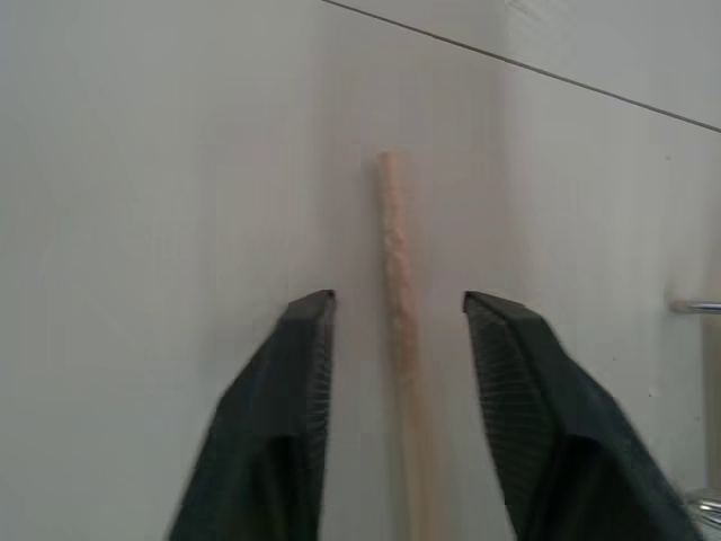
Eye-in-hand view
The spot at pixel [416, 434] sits 10.1cm from the camera.
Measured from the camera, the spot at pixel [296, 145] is 10.5cm away.
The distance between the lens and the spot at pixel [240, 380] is 7.1cm.
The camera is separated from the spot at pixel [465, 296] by 11.1cm.
